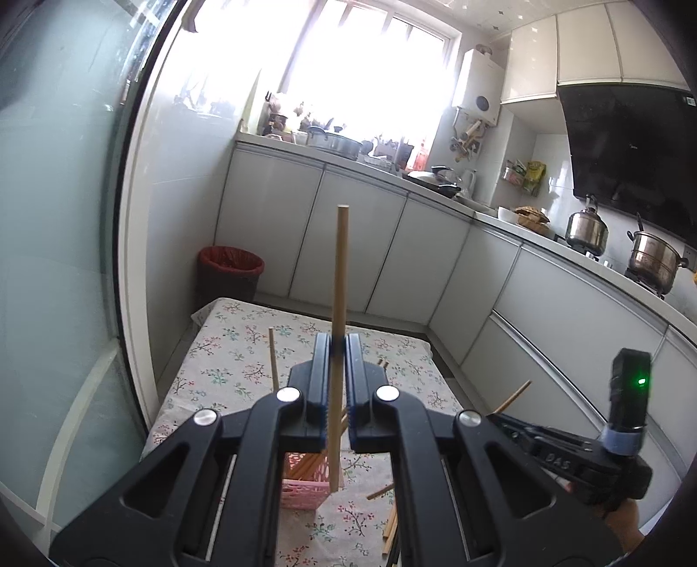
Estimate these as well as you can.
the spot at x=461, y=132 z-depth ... 1.52 m
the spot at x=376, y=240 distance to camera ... 1.22 m
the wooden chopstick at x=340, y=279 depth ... 0.14 m
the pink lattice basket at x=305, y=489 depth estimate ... 0.21 m
